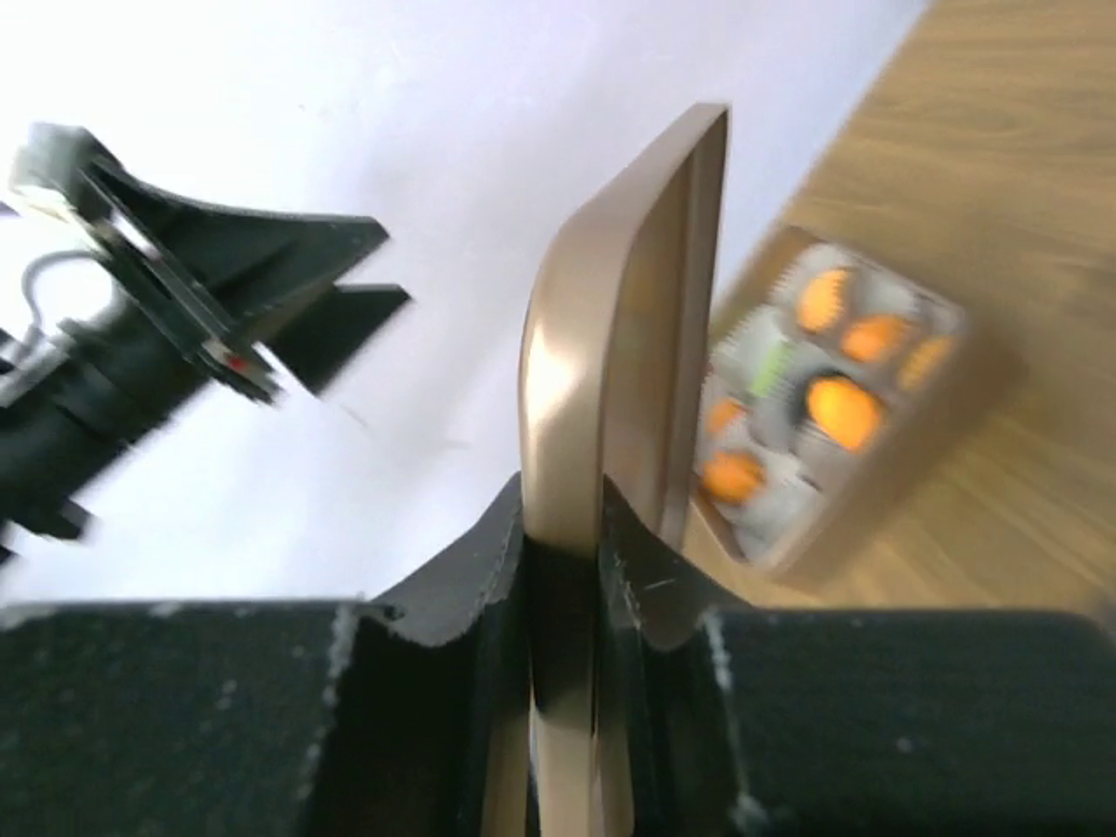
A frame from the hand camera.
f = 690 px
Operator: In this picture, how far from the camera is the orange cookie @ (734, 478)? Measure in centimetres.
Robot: 49.3
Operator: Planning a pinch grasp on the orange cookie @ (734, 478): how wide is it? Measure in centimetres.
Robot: 4.2
